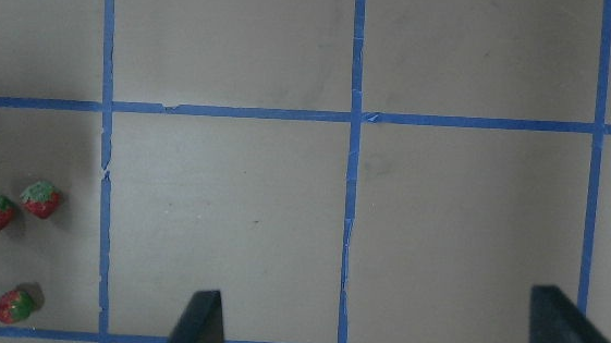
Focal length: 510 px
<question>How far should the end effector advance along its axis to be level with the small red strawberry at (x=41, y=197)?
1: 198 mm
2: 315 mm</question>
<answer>2</answer>
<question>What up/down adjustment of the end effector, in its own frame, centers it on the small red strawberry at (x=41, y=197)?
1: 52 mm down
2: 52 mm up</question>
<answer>1</answer>
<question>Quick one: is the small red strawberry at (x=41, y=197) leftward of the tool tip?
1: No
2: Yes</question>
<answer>2</answer>
